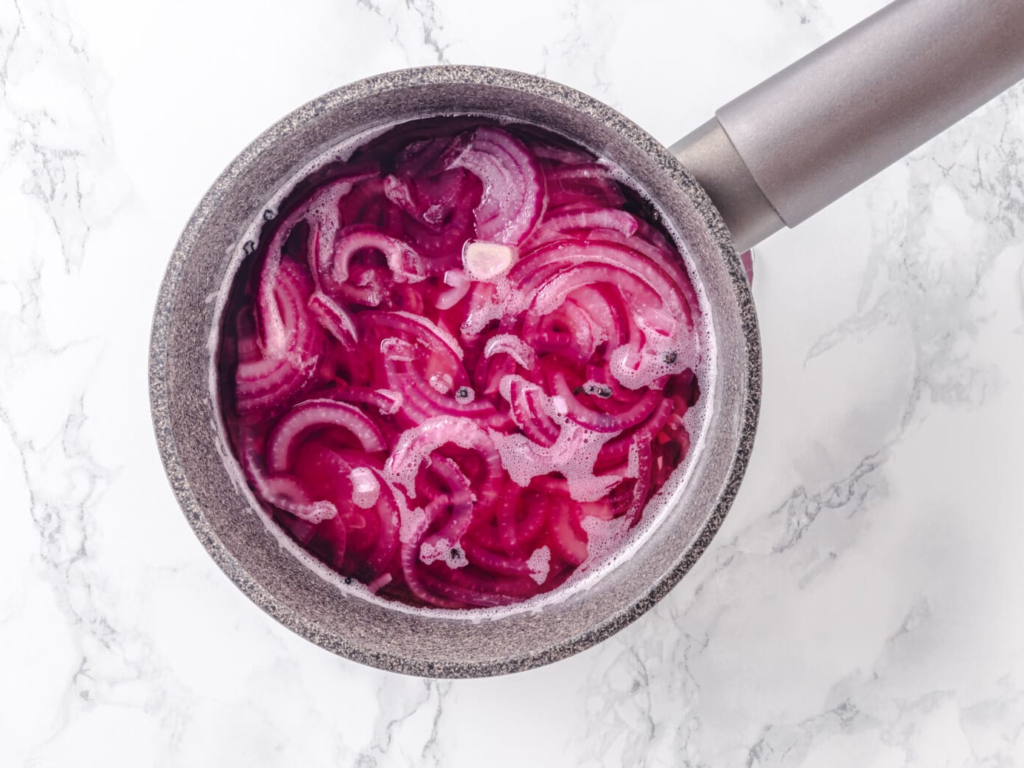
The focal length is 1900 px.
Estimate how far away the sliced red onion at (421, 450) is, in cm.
64.2
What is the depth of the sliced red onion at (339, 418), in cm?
64.0
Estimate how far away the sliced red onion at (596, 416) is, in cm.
64.1
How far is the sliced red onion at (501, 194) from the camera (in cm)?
63.5
